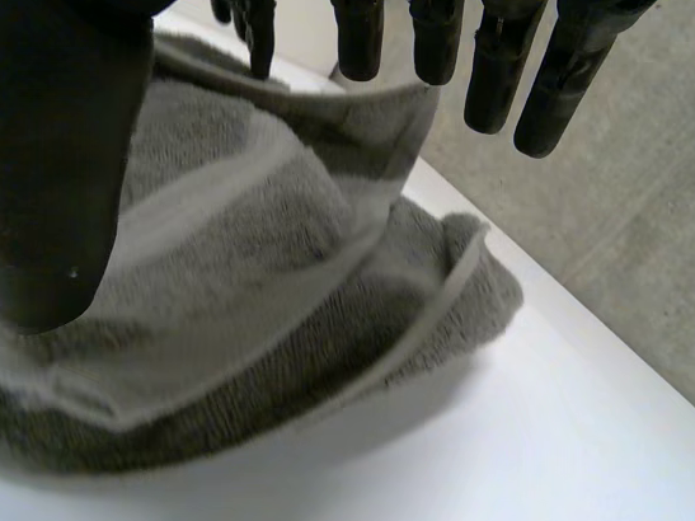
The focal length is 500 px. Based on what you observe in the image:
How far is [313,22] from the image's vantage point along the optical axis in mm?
889

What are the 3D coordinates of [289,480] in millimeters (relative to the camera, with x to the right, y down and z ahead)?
(-22, 85, 191)

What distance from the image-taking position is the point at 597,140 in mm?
627

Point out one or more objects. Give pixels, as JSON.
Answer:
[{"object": "towel", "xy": [254, 292]}]

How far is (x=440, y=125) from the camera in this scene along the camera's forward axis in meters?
0.785

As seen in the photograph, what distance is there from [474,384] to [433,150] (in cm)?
54.8

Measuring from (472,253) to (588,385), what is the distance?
10.39 inches

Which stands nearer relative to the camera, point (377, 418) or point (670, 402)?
point (377, 418)

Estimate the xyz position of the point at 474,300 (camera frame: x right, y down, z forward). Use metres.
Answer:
(0.053, 0.017, 0.212)

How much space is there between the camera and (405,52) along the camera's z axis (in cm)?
84.2

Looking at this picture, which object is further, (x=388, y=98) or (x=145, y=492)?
(x=388, y=98)

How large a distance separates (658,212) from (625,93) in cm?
15.2

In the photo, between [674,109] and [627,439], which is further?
[674,109]

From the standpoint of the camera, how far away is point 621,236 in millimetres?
605

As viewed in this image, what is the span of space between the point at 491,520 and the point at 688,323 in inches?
17.92

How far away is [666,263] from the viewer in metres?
0.572

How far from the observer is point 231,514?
0.171 metres

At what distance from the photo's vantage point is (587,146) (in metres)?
0.635
